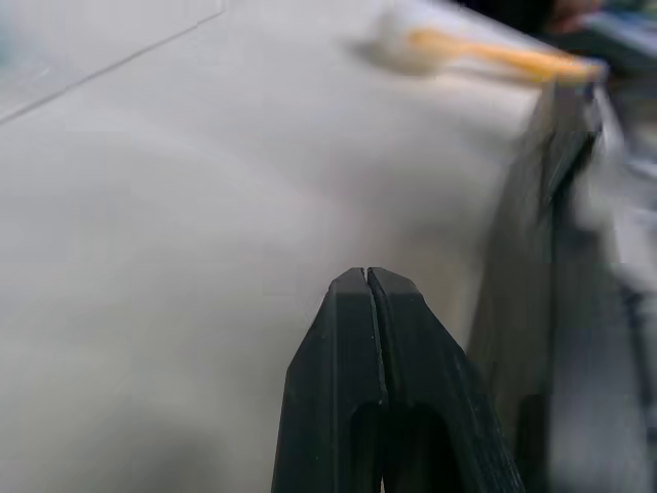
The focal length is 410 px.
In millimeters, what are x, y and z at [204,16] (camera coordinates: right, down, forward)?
(-99, -185, 319)

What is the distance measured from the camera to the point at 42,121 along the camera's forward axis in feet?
0.641

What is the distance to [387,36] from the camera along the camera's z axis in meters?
0.360

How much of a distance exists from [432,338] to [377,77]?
1.009 ft

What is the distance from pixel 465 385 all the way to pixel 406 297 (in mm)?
19

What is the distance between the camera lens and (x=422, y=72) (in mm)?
359

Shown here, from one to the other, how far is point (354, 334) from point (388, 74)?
321mm

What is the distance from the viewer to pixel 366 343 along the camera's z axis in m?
0.065

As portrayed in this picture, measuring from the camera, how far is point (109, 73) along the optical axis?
0.236 meters

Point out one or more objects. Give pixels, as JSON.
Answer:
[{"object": "yellow-handled brush", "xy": [493, 53]}]

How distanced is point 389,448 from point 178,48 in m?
0.295

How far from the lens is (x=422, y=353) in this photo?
64 millimetres

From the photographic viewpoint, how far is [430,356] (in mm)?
64

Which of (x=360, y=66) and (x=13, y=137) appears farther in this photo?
(x=360, y=66)

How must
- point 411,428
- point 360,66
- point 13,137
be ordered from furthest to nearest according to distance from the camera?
point 360,66
point 13,137
point 411,428

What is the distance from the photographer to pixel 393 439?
60 mm

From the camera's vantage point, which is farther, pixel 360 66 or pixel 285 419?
pixel 360 66

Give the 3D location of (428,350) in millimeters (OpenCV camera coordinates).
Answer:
(16, 16, 65)
